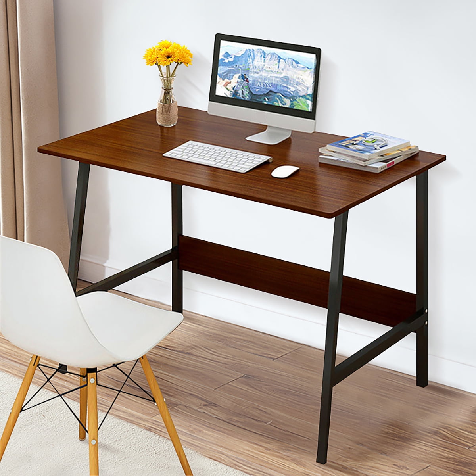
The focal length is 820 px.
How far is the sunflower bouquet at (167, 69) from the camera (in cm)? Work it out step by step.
Edges: (177, 43), (157, 124)
Physical size: about 26.6 cm
Size in pixels = sqrt((177 - 157)^2 + (124 - 43)^2) = 83 px
Depth = focal length * physical size / size in pixels = 820 * 26.6 / 83 = 262.8 cm
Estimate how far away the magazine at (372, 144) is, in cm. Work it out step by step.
Edges: (324, 147), (409, 142)
Physical size: about 23.8 cm
Size in pixels = sqrt((409 - 324)^2 + (147 - 142)^2) = 85 px
Depth = focal length * physical size / size in pixels = 820 * 23.8 / 85 = 229.6 cm
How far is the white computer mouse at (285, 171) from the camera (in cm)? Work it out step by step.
Edges: (270, 173), (299, 169)
Physical size: about 7.7 cm
Size in pixels = sqrt((299 - 270)^2 + (173 - 169)^2) = 29 px
Depth = focal length * physical size / size in pixels = 820 * 7.7 / 29 = 217.7 cm
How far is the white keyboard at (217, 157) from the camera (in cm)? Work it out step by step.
Edges: (163, 155), (271, 160)
Physical size: about 30.6 cm
Size in pixels = sqrt((271 - 163)^2 + (160 - 155)^2) = 108 px
Depth = focal length * physical size / size in pixels = 820 * 30.6 / 108 = 232.3 cm
